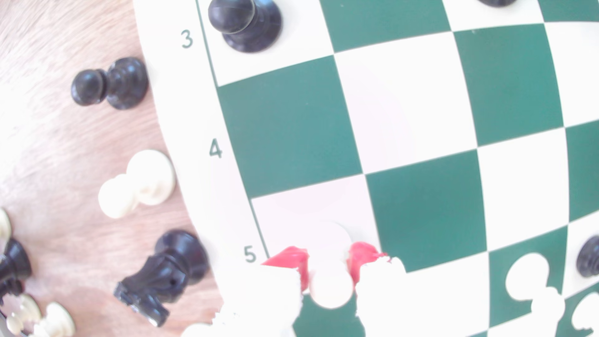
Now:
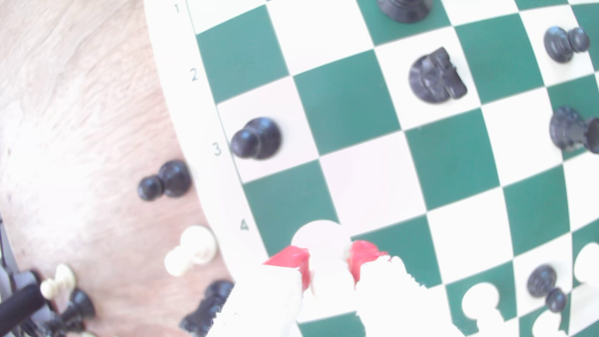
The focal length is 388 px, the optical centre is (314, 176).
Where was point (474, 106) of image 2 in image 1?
[536, 21]
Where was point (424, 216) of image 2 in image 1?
[474, 152]
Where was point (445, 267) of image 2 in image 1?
[493, 227]
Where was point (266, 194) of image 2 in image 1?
[252, 104]
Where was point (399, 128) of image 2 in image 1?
[447, 28]
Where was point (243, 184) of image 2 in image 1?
[219, 87]
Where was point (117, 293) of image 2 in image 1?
[52, 244]
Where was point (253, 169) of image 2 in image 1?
[236, 65]
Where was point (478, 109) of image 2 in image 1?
[541, 25]
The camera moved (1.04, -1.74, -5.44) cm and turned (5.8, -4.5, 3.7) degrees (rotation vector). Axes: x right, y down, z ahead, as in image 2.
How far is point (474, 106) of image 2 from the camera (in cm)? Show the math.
In image 1: (536, 21)
Lens distortion: too large to triangulate
Depth ≈ 15.0 cm
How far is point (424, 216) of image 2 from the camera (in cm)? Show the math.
In image 1: (474, 152)
Lens distortion: too large to triangulate
Depth ≈ 16.2 cm
